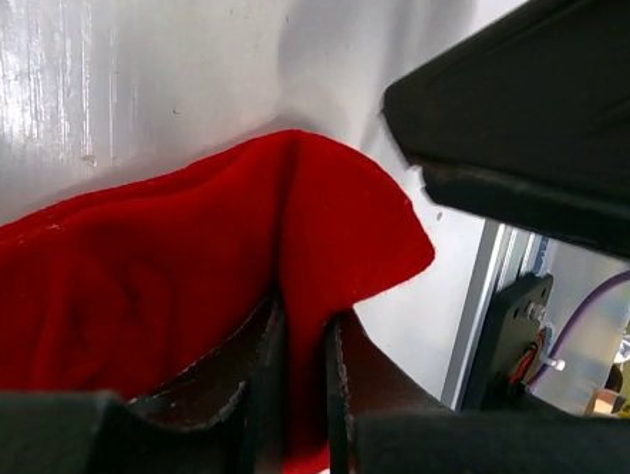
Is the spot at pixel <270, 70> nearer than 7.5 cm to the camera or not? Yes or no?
no
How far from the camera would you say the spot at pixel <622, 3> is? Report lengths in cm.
8.9 cm
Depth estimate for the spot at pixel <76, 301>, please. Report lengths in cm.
10.2 cm
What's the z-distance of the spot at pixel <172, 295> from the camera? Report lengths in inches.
4.6 in
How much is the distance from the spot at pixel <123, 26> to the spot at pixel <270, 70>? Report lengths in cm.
3.7 cm
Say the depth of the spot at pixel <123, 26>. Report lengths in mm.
98 mm
